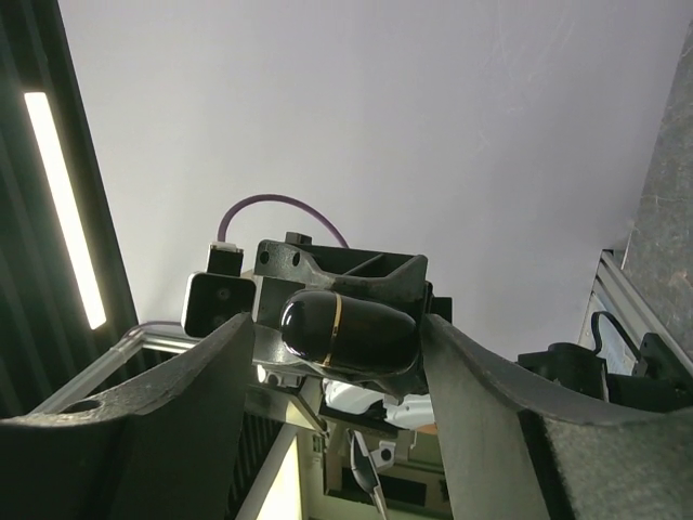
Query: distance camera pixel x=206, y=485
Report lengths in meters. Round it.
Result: Close to 0.09 meters.
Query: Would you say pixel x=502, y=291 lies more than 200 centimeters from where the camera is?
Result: No
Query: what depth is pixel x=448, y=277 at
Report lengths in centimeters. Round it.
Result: Somewhere near 75 centimeters.
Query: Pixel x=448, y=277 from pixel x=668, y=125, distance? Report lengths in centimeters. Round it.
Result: The distance is about 38 centimeters.
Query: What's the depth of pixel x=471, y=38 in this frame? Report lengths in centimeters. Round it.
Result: 59 centimeters.
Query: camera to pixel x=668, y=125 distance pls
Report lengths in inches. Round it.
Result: Maybe 20 inches.
